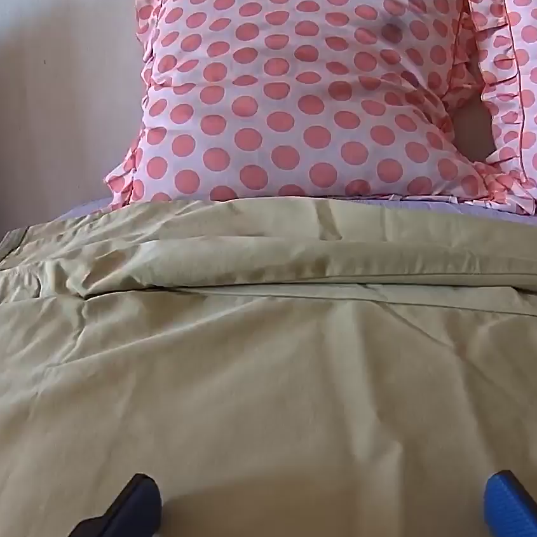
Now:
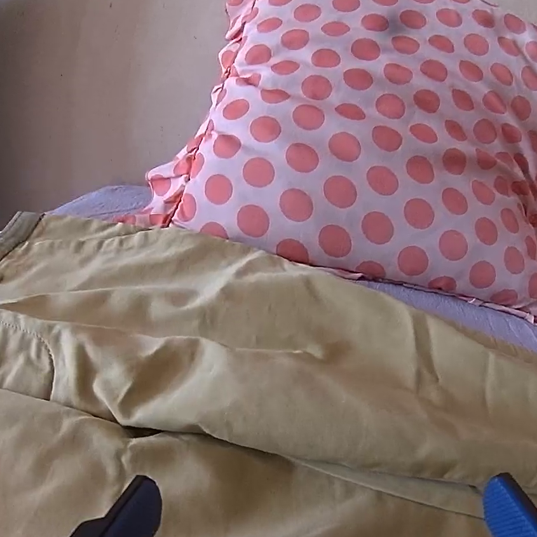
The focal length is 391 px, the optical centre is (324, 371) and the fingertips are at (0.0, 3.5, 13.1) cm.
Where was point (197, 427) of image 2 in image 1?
[131, 279]
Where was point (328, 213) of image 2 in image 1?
[242, 158]
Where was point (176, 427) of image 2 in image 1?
[119, 283]
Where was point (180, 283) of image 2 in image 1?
[134, 233]
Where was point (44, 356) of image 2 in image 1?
[33, 281]
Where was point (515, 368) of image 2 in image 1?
[412, 215]
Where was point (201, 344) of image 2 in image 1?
[141, 245]
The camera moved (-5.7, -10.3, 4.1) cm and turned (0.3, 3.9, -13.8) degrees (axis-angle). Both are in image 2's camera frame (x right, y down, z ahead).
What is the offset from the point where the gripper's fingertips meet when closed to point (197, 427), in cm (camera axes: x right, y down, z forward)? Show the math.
In image 1: (131, 279)
Lens distortion: too large to triangulate
Estimated depth: about 15.6 cm
Right of the camera: about -5.3 cm
Down from the camera: about 2.3 cm
From the fingertips = (right, down, depth) - fingertips = (-5.3, 2.3, 15.6) - (0.0, 3.5, 13.1) = (-5.3, -1.2, 2.5) cm
Between the fingers? no
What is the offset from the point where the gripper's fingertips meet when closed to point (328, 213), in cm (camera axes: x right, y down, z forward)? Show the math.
In image 1: (242, 158)
Lens distortion: too large to triangulate
Estimated depth: about 31.3 cm
Right of the camera: about 0.3 cm
Down from the camera: about -13.3 cm
From the fingertips = (right, down, depth) - fingertips = (0.3, -13.3, 31.3) - (0.0, 3.5, 13.1) = (0.3, -16.8, 18.2) cm
Between the fingers? no
